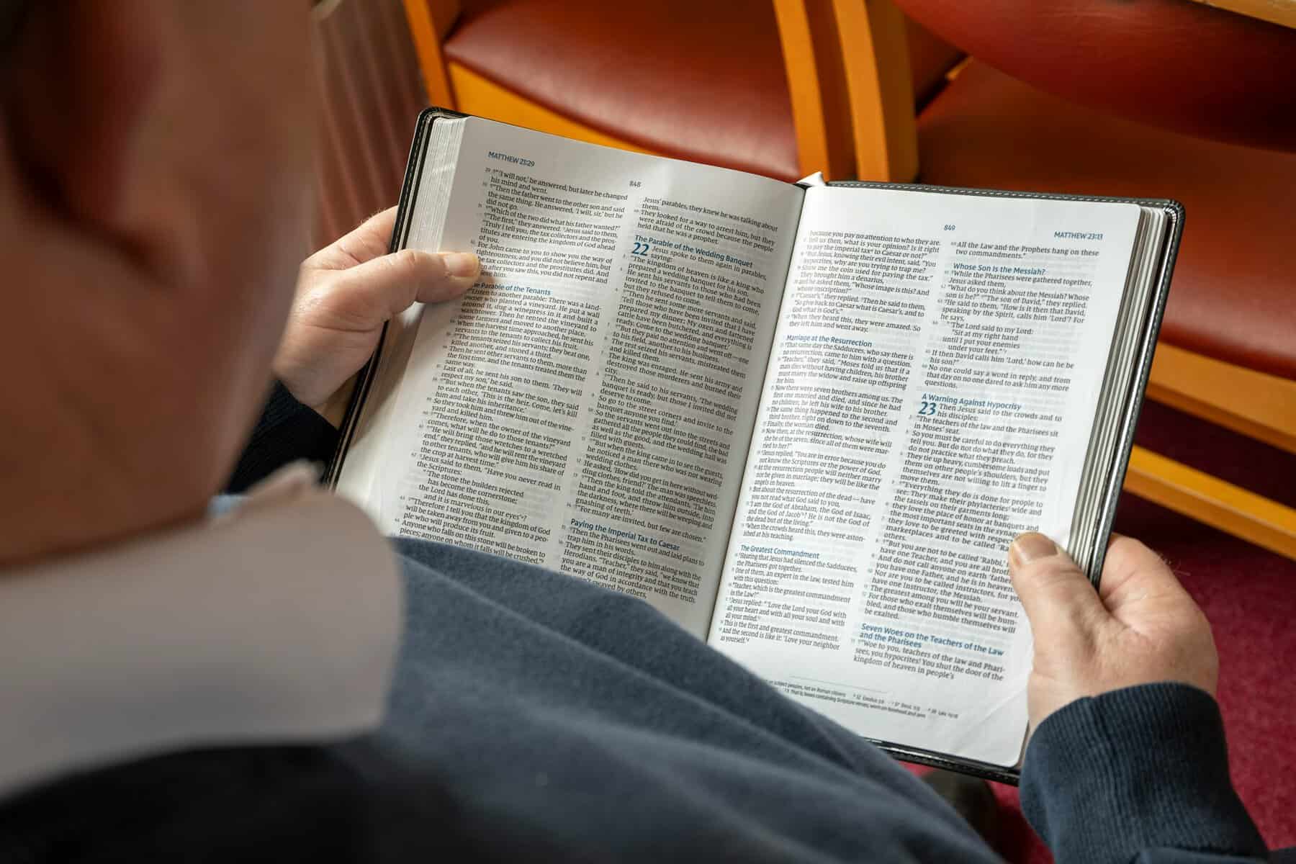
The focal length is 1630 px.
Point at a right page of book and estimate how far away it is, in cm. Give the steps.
Location: (920, 455)
Edges: (850, 727), (983, 199)
Size in the image = √((983 - 850)² + (727 - 199)²) = 544 px
Physical size ≈ 19.7 cm
Depth = focal length · physical size / size in the image = 1630 · 19.7 / 544 = 59.0 cm
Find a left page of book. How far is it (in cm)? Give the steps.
Location: (579, 363)
Edges: (537, 561), (626, 153)
Size in the image = √((626 - 537)² + (561 - 153)²) = 418 px
Physical size ≈ 15.6 cm
Depth = focal length · physical size / size in the image = 1630 · 15.6 / 418 = 60.8 cm
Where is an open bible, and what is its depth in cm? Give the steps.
Location: (771, 407)
Edges: (395, 322), (1114, 484)
Size in the image = √((1114 - 395)² + (484 - 322)²) = 737 px
Physical size ≈ 27.2 cm
Depth = focal length · physical size / size in the image = 1630 · 27.2 / 737 = 60.2 cm
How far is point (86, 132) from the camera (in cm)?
31.7
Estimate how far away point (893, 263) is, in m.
0.613
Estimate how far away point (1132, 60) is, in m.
0.531
